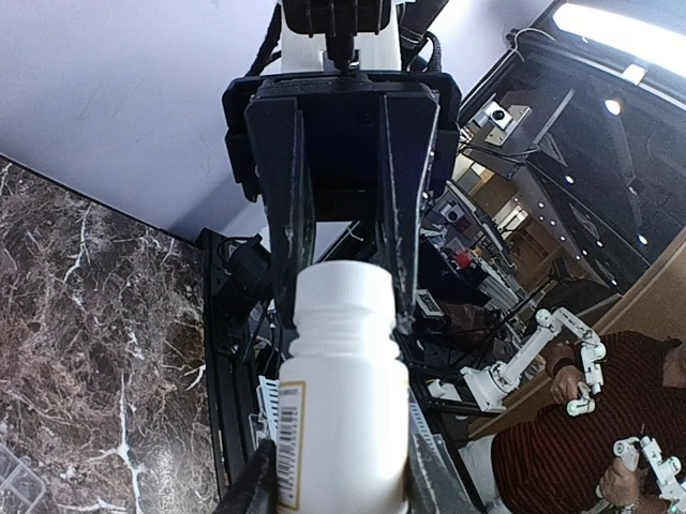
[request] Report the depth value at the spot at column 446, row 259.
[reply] 370.3 centimeters
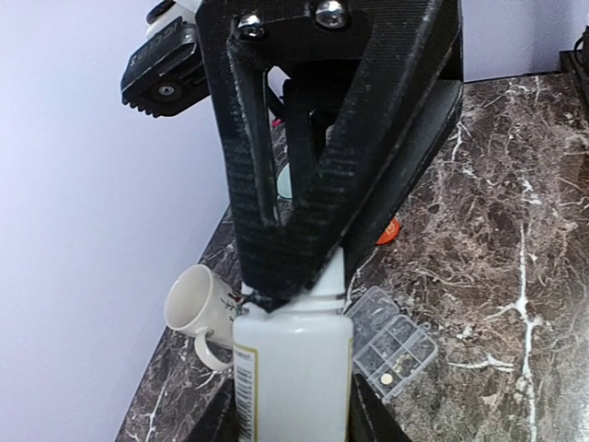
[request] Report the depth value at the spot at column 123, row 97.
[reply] 12.5 centimeters
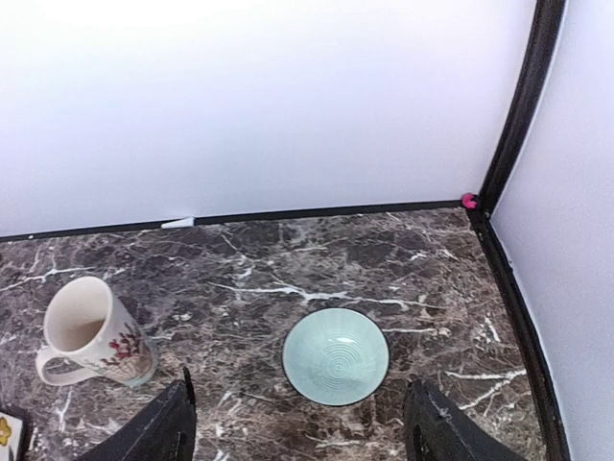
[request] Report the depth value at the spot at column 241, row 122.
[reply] 44.2 centimeters
